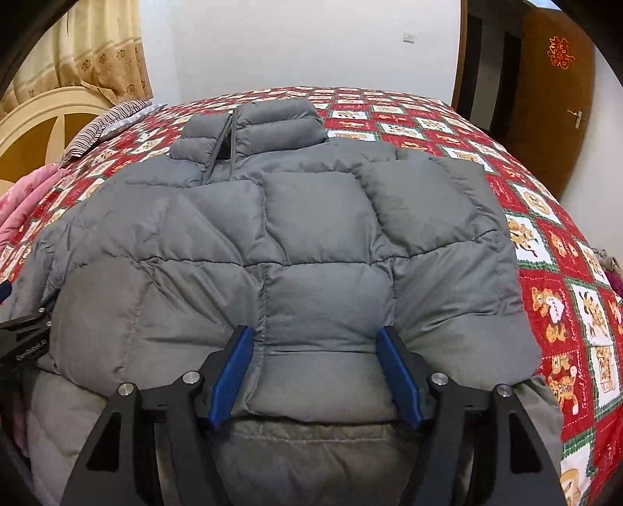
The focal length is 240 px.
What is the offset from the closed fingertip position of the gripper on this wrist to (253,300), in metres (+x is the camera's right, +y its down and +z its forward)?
(-0.030, -0.021, -0.019)

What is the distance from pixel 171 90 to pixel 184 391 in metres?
2.529

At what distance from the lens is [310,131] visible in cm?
23.7

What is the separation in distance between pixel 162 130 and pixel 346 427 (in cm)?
78.8

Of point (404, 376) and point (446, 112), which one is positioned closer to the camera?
point (404, 376)

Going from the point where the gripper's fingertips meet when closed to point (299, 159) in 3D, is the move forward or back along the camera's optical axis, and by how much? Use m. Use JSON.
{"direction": "forward", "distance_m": 0.077}

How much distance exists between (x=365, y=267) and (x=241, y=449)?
0.099m

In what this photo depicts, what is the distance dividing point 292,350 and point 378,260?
61 millimetres

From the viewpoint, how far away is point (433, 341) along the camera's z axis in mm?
89

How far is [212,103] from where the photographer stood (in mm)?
729

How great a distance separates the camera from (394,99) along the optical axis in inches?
24.78

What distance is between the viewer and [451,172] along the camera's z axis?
6.13 inches

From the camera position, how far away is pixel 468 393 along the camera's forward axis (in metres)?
0.060

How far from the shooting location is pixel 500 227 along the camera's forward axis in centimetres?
12.0

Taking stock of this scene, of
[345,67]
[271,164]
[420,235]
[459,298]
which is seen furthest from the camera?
[345,67]

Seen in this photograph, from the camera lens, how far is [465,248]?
11.0cm

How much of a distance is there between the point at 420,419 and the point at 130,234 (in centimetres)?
21.3

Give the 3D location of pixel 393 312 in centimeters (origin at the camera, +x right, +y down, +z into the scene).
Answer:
(3.7, 2.1, 10.6)

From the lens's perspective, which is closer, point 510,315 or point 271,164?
point 510,315

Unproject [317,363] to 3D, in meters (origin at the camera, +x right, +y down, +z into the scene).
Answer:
(0.001, 0.040, 0.094)

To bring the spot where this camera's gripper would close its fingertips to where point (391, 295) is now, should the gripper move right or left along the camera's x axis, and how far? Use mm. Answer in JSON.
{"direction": "right", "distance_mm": 36}

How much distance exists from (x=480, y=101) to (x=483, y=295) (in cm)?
426.7

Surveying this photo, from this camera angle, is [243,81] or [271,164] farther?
[243,81]

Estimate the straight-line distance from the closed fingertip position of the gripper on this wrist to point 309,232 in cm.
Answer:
5.7

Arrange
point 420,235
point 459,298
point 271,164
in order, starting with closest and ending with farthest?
1. point 459,298
2. point 420,235
3. point 271,164

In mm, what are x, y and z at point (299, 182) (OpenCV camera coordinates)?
(-10, -58, 157)

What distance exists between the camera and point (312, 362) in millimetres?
94
